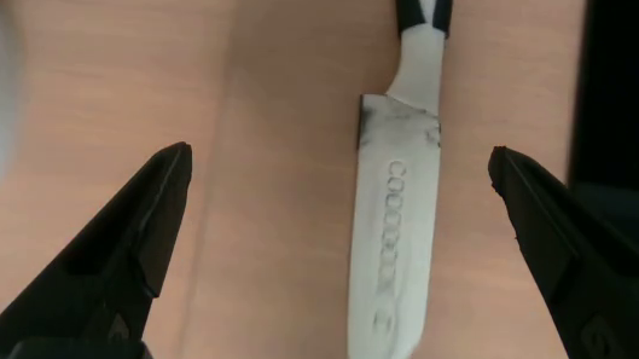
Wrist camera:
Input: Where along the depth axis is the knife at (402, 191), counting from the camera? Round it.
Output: 8 inches
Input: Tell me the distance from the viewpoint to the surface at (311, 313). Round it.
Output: 8 inches
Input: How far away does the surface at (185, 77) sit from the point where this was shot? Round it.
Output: 9 inches
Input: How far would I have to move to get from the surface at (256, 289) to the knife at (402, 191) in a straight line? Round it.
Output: 4 inches
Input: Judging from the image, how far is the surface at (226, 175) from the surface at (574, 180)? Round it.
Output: 7 inches
